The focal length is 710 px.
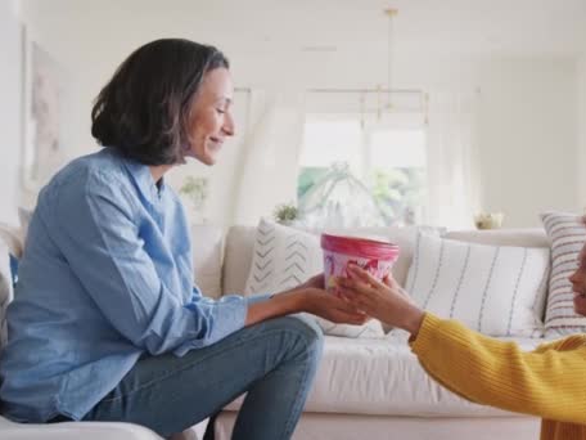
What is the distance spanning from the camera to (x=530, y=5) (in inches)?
215

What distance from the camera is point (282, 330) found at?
3.94ft

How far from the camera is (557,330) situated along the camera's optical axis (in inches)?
89.3

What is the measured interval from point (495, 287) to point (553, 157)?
5.07m

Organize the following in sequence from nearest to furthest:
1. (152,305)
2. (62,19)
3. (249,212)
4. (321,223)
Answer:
(152,305)
(321,223)
(62,19)
(249,212)

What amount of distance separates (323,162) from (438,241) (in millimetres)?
4628

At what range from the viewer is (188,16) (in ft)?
20.2

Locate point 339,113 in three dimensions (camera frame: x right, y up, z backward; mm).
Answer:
(465, 1050, -7064)

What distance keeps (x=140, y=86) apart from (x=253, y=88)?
5796 mm

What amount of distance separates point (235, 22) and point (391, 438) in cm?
498

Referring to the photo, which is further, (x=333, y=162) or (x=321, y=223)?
(x=333, y=162)

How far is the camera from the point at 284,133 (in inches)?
273

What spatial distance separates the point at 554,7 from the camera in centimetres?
550

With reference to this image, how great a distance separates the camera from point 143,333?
110 cm

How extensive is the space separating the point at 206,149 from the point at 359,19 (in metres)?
4.94

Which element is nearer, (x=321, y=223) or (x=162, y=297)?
(x=162, y=297)

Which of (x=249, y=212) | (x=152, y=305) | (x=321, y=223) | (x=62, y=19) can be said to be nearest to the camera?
(x=152, y=305)

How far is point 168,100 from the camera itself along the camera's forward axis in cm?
121

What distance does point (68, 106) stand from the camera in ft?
17.6

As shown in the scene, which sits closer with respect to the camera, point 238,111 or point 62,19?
point 62,19

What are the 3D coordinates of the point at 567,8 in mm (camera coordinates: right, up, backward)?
(2161, 1666, -5538)

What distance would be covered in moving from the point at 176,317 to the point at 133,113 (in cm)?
34

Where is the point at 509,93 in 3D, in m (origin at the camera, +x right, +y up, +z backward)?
(2.16, 1.26, -7.02)
